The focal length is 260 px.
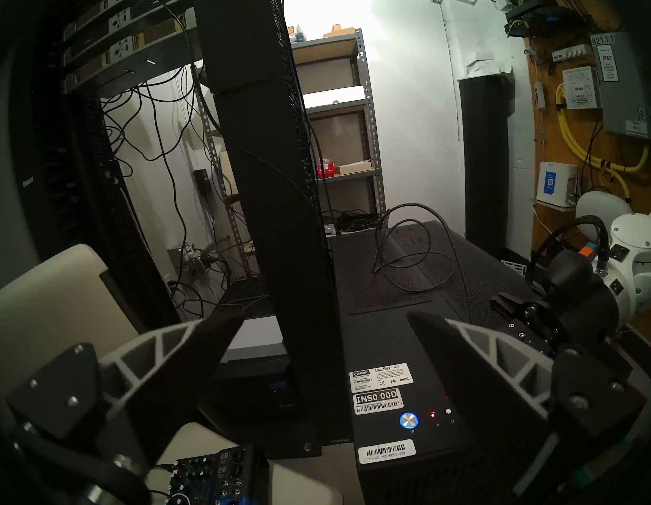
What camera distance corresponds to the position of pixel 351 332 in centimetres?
37.0

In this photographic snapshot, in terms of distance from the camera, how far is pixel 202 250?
4.918 ft

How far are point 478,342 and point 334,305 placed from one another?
0.536m

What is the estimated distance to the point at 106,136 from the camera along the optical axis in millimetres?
726

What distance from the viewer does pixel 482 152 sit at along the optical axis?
1.452m

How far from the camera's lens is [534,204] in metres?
1.318

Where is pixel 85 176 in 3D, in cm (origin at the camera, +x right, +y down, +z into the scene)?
(-70.0, -21.9, 61.8)

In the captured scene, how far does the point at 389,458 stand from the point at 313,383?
0.542 m

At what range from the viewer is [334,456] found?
80.7 centimetres

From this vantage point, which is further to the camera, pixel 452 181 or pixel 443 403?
pixel 452 181

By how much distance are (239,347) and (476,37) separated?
2.187 m

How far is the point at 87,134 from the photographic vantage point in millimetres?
621

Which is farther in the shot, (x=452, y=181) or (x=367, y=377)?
(x=452, y=181)

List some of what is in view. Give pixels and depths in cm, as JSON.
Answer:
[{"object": "blue-lit button", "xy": [409, 420], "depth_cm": 23.2}, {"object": "blue mixer", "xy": [209, 477], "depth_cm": 34.9}]

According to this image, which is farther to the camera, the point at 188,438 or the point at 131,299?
the point at 131,299

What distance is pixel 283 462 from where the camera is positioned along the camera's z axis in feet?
2.592

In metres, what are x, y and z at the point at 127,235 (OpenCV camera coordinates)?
(-0.677, -0.055, 0.794)

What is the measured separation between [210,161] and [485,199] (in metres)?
1.855
